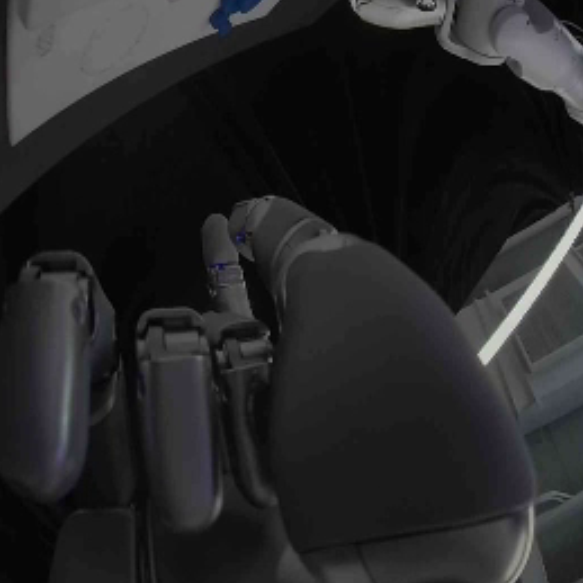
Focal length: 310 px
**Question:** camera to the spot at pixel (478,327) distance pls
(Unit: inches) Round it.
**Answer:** Roughly 89 inches from the viewpoint.

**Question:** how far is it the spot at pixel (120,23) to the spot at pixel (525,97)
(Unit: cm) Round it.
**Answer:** Somewhere around 141 centimetres.

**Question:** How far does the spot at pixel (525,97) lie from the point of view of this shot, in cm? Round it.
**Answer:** I'd say 92 centimetres.

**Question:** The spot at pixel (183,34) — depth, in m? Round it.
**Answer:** I'd estimate 0.27 metres.

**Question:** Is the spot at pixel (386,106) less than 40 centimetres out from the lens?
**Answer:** No.

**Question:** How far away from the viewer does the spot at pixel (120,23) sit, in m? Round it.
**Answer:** Estimated at 0.17 metres.

